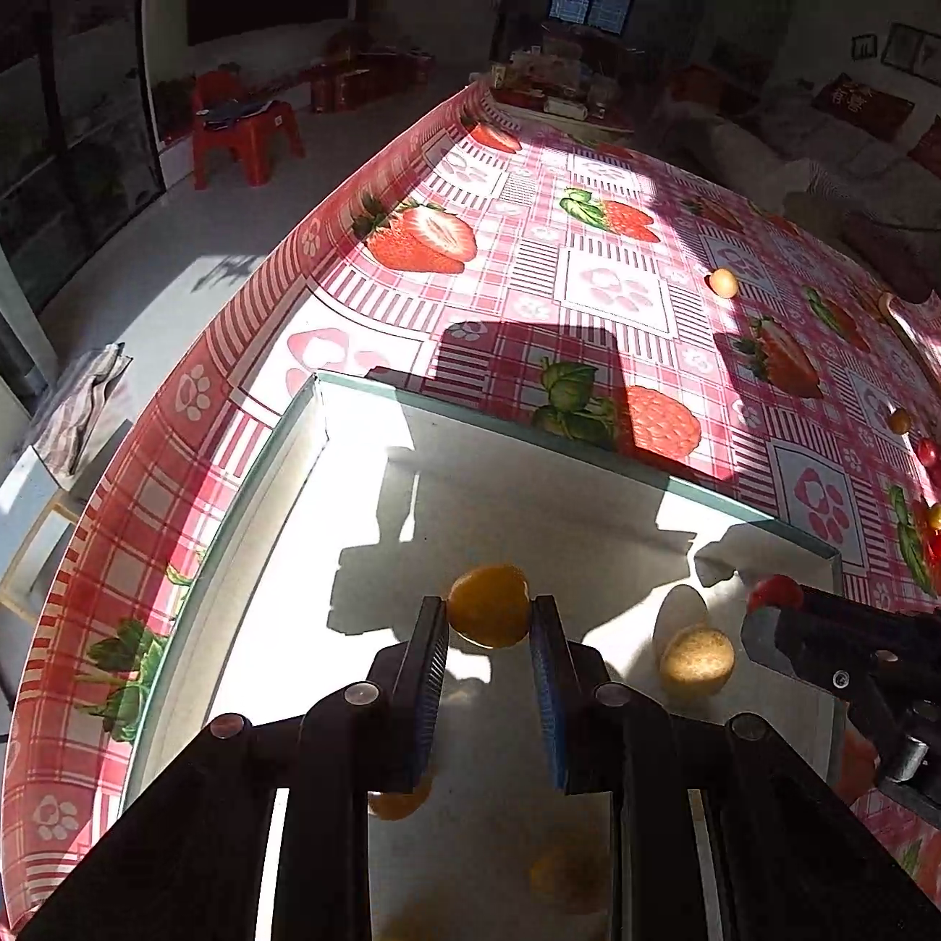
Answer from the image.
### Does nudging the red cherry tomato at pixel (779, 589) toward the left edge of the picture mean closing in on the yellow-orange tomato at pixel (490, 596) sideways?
yes

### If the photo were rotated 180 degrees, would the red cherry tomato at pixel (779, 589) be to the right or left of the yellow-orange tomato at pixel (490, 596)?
left

